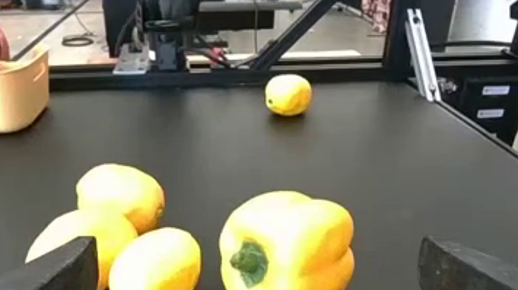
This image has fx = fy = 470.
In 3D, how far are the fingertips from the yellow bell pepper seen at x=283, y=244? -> 17.1 cm.
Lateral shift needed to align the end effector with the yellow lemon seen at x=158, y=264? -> Left: 4.8 cm.
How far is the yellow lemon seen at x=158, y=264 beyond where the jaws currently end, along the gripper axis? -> 15.6 cm.
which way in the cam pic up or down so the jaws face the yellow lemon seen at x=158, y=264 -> Down.
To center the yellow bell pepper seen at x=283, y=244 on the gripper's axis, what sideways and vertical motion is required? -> Right: 2.7 cm; down: 7.8 cm.
